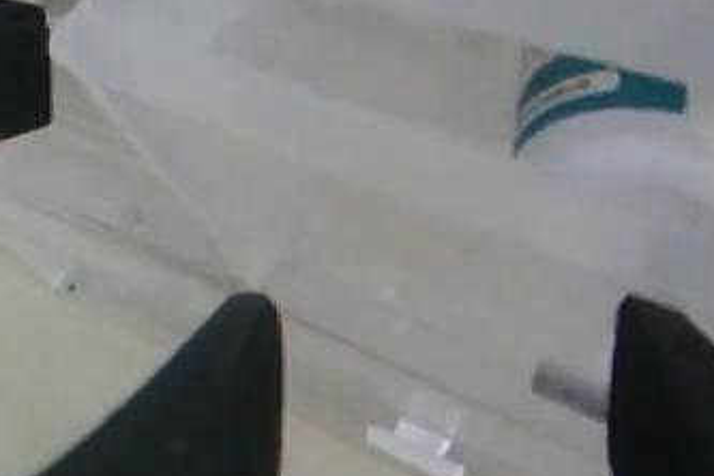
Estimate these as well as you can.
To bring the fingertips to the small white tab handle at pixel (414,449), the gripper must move 0.011 m left, 0.133 m down and 0.148 m forward.
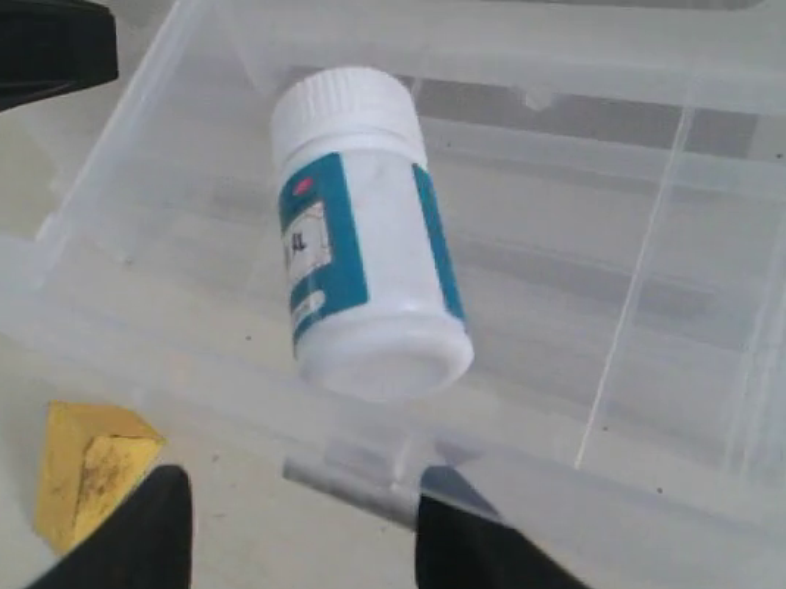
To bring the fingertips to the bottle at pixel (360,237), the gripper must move 0.008 m right, 0.046 m up and 0.006 m forward.
